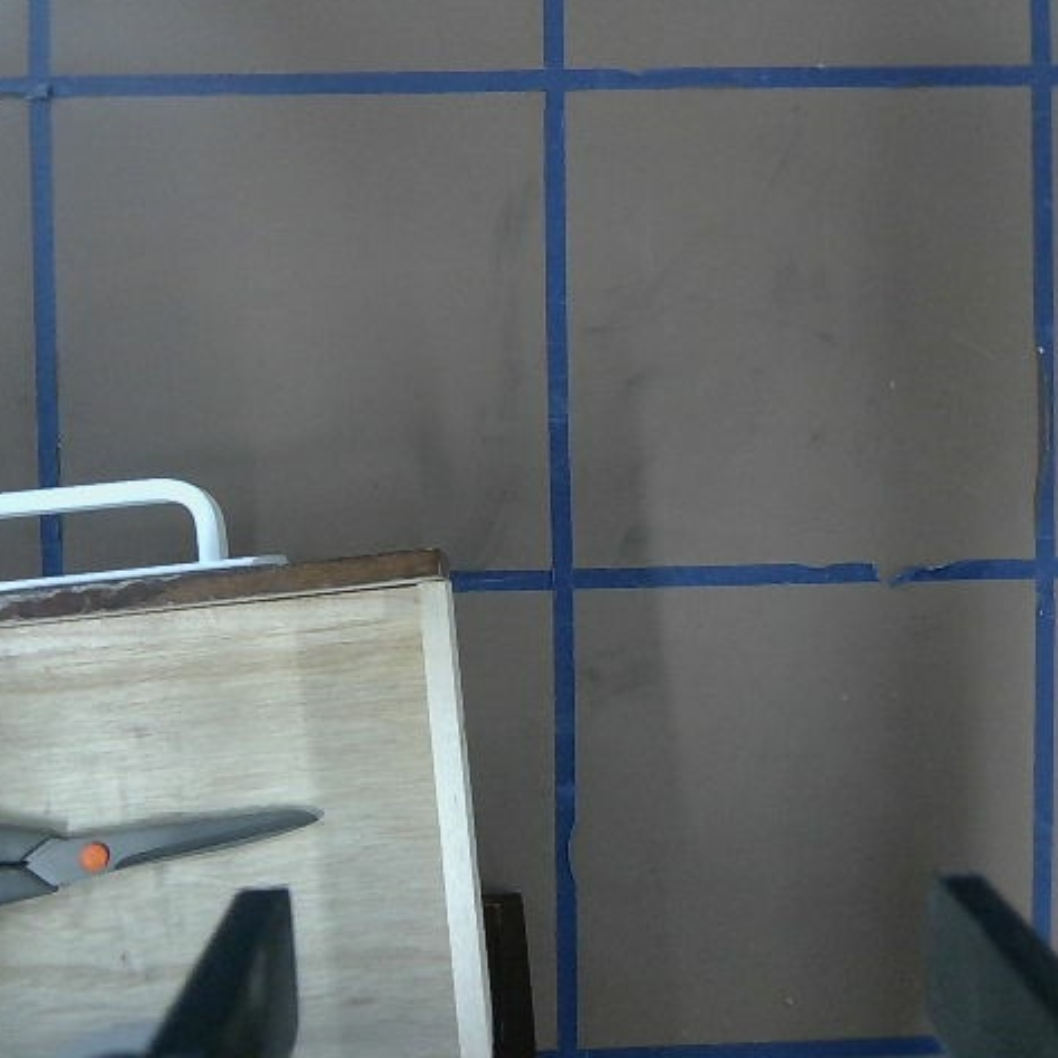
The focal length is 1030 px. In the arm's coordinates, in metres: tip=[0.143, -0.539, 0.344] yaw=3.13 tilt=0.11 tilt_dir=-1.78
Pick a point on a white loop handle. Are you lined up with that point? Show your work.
White loop handle: pixel (126, 493)
Going straight down, the gripper lands at: (539, 650)
Offset right in the image ≈ -0.145 m
Offset up in the image ≈ 0.073 m
Image right, in the arm's axes = (cos(yaw), sin(yaw)) = (cos(3.13), sin(3.13)) = (-1.000, 0.012)
Image up, in the arm's axes = (-sin(yaw), cos(yaw)) = (-0.012, -1.000)
Move = offset right × image right + offset up × image up = -0.145 × (-1.000, 0.012) + 0.073 × (-0.012, -1.000) = (0.144, -0.075) m
New position = tip + move = (0.143, -0.539) + (0.144, -0.075) = (0.287, -0.614) m
Distance to move = √(0.144² + (-0.075)²) = 0.162 m
Lined up (within 0.02 m)? 0.162 ≥ 0.02, so no
